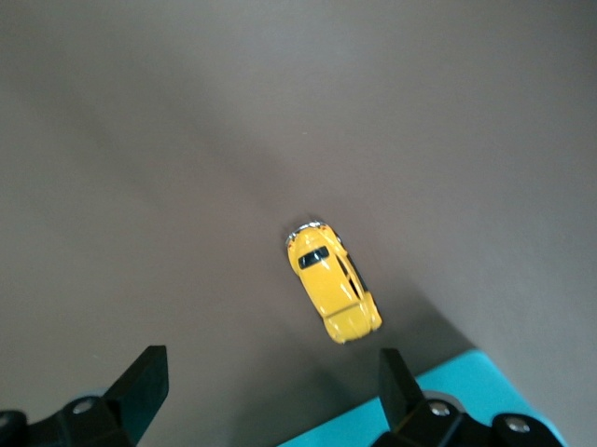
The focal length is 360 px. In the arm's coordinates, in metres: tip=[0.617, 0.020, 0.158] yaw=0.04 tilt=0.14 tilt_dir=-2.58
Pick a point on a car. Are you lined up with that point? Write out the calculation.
Car: at (333, 293)
Spot straight below the gripper: (305, 269)
Gap right in the image ~ 0.022 m
Gap up in the image ~ -0.019 m
Image right, in the arm's axes = (cos(yaw), sin(yaw)) = (cos(0.04), sin(0.04)) = (0.999, 0.040)
Image up, in the arm's axes = (-sin(yaw), cos(yaw)) = (-0.040, 0.999)
Move = gap right * image right + gap up * image up = 0.022 * (0.999, 0.040) + (-0.019) * (-0.040, 0.999) = (0.023, -0.018) m
Target = tip + move = (0.617, 0.020) + (0.023, -0.018) = (0.640, 0.002) m
Distance to move = sqrt(0.023**2 + (-0.018)**2) = 0.029 m
Lined up (within 0.02 m)? 0.029 >= 0.02, so no
